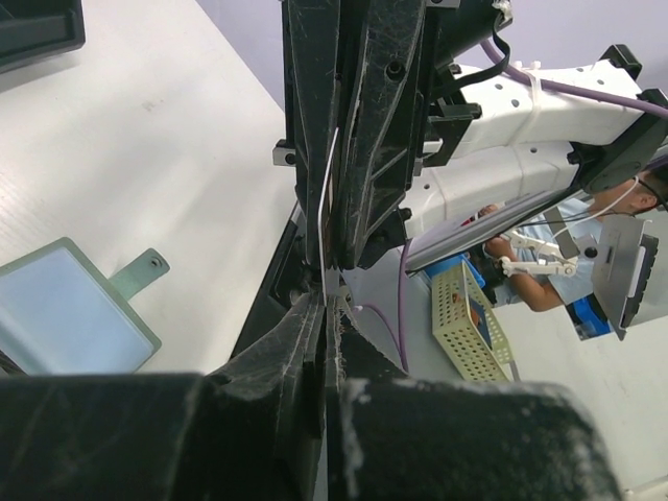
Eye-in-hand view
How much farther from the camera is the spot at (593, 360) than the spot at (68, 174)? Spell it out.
two hundred six centimetres
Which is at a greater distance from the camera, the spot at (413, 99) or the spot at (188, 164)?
the spot at (188, 164)
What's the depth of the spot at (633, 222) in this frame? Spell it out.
seventy-two centimetres
